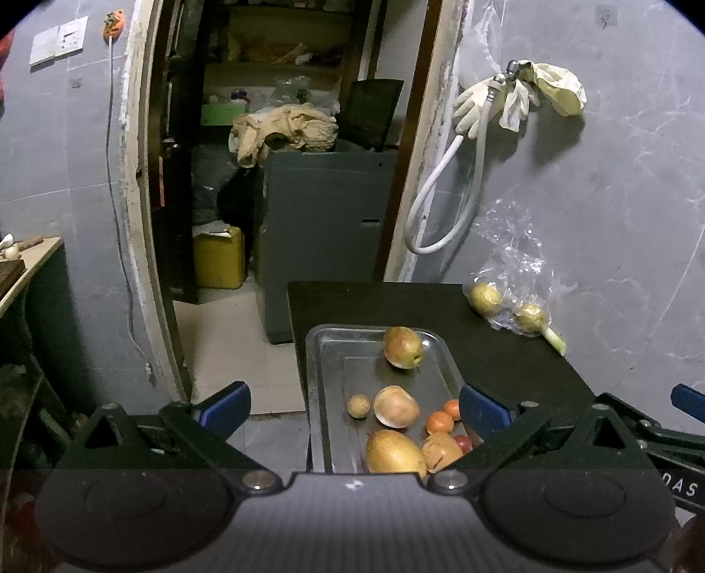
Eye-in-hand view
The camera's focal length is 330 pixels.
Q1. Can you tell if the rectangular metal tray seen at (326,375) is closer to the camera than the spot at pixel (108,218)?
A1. Yep

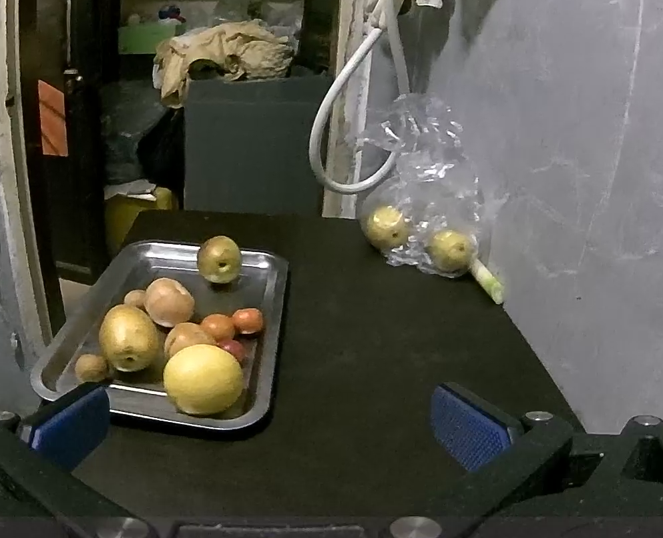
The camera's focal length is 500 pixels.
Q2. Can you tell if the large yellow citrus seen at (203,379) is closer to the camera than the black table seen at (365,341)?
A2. Yep

